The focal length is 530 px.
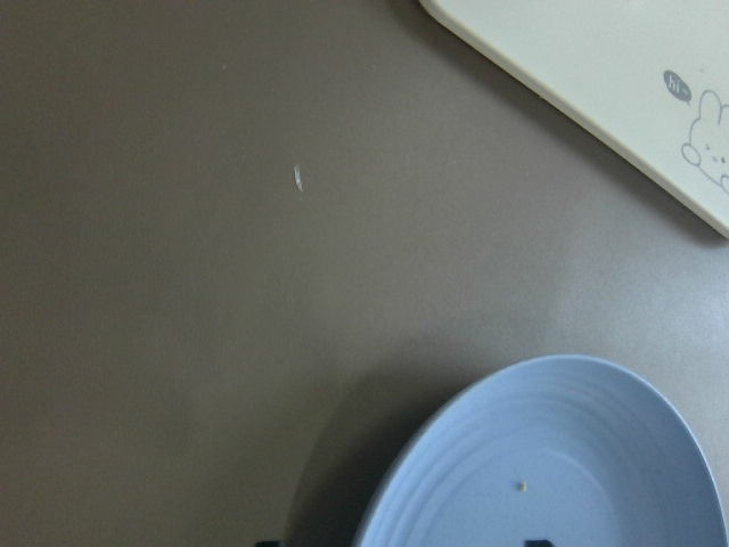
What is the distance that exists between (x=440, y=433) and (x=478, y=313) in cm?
6.8

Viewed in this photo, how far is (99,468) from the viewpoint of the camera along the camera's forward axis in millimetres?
181

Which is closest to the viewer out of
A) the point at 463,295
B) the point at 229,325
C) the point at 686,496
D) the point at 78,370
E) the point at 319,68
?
the point at 78,370

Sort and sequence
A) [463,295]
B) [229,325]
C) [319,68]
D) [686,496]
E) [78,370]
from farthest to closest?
[686,496], [463,295], [319,68], [229,325], [78,370]

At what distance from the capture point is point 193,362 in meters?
0.20

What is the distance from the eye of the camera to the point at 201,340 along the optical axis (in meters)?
0.20

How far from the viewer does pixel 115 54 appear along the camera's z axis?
0.20 meters

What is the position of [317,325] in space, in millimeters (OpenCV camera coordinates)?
(-20, 20, 220)

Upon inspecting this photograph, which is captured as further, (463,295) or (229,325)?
(463,295)

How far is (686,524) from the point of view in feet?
0.90

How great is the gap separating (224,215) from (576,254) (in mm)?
189

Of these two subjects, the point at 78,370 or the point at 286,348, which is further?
the point at 286,348

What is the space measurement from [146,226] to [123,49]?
0.07 metres

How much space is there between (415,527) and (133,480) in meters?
0.11

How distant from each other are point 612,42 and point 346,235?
0.22 meters

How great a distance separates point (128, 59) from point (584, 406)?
0.825ft

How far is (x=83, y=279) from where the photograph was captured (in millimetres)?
185

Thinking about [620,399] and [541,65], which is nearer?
[620,399]

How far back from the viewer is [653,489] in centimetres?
27.6

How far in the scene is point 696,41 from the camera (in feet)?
1.17

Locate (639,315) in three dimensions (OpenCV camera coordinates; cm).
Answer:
(15.8, 2.2, 30.6)

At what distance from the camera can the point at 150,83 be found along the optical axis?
0.20 meters

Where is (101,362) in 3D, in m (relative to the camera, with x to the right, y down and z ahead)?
(-0.092, 0.030, 0.185)
